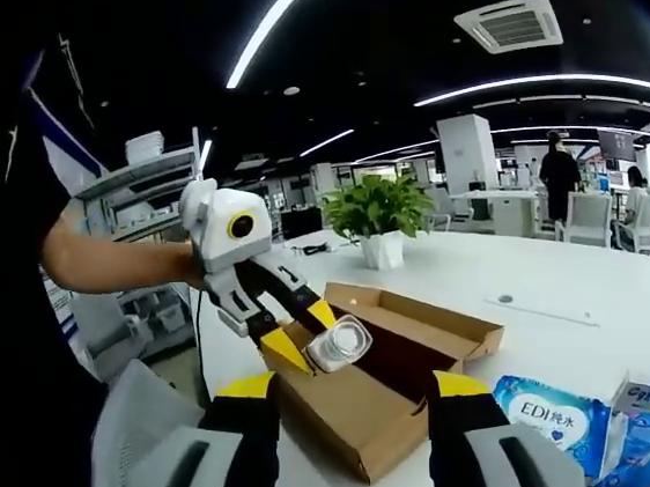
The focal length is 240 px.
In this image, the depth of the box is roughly 30.2 centimeters.
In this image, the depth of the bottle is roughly 16.6 centimeters.
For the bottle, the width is 3.2 centimeters.
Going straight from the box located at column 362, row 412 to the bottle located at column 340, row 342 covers 20.4 centimeters.
